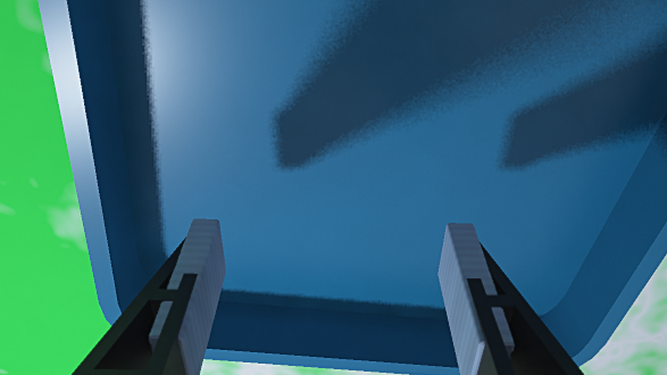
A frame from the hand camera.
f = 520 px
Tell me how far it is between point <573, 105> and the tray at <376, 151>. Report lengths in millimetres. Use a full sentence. The distance of point <573, 105> from the tray at <376, 151> is about 62 mm.
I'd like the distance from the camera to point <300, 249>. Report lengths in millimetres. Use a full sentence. The distance between the lens and point <300, 249> is 198 mm.
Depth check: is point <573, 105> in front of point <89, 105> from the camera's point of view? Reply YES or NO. NO.
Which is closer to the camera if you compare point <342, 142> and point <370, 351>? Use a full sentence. Of point <342, 142> and point <370, 351>, the lower depth value goes to point <342, 142>.
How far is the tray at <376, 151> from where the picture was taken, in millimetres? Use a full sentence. The tray at <376, 151> appears at a camera distance of 173 mm.
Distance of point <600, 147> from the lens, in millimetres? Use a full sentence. From the viewpoint of this photo, point <600, 147> is 172 mm away.
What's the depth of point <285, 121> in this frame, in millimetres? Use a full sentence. The distance between the lens and point <285, 121> is 166 mm.
